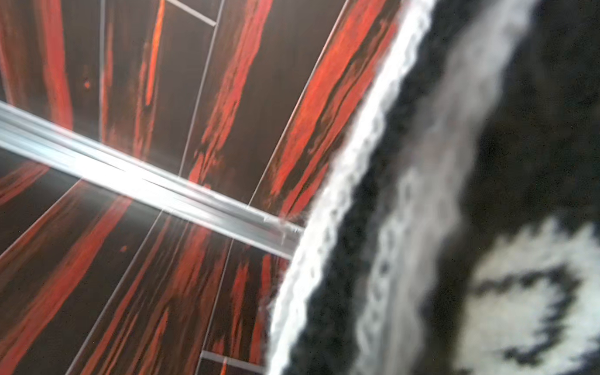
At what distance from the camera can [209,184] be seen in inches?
17.26

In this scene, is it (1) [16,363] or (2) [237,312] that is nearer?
(1) [16,363]

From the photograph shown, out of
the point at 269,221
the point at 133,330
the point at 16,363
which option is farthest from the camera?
the point at 269,221

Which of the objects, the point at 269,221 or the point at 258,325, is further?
the point at 269,221

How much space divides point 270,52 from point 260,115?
0.071 meters

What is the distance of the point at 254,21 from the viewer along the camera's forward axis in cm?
30.9

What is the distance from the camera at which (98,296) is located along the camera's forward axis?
309mm

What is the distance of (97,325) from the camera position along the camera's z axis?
0.955 ft

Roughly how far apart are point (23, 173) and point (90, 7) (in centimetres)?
21.5

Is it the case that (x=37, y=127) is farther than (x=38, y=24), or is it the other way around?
(x=37, y=127)

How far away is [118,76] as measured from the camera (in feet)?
1.141

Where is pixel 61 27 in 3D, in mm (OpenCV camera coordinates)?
(-259, -161, 318)

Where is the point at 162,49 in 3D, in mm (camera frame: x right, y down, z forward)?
(-153, -142, 328)

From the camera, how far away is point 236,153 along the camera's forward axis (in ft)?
1.330

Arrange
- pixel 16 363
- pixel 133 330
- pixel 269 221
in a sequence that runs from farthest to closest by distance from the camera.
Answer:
pixel 269 221 → pixel 133 330 → pixel 16 363

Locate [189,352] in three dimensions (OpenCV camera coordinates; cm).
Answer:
(-12.3, 17.3, 31.4)

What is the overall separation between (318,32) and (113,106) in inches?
10.56

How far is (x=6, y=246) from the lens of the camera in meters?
0.299

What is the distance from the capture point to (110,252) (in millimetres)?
348

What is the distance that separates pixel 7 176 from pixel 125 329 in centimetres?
23.7

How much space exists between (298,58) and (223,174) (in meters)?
0.186

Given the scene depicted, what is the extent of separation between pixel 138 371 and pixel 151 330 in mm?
40

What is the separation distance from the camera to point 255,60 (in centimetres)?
33.2
